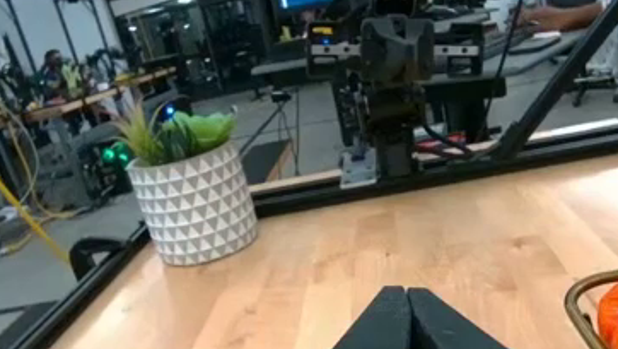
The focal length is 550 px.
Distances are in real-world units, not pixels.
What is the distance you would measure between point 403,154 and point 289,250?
219mm

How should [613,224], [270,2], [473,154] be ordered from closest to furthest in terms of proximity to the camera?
[613,224] < [473,154] < [270,2]

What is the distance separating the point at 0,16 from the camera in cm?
536.6

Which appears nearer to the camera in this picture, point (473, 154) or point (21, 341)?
point (21, 341)

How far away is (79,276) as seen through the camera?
2.435 ft

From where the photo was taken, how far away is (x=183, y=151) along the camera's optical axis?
2.128 ft

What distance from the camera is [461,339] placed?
0.255ft

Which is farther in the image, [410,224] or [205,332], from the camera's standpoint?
[410,224]

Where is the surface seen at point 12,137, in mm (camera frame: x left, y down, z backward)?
(2397, -286, -4709)

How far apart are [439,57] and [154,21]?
18.130ft

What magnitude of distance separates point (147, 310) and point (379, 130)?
1.231 feet

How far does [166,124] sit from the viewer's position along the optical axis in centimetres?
66.4

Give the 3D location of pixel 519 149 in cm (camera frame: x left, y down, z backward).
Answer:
(-28.6, -3.3, -73.3)

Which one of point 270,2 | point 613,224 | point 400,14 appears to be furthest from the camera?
point 270,2

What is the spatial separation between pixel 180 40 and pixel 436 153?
17.385ft

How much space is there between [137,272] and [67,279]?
9.642 feet

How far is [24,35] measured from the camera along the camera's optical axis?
17.904 ft

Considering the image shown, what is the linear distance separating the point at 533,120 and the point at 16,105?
489.1cm

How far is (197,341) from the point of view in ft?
1.614

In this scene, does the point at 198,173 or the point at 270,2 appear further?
the point at 270,2

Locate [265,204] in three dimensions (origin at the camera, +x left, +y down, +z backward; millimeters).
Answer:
(59, 43, -776)

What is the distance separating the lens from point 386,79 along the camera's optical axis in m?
0.560

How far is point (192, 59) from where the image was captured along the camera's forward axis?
18.851 feet
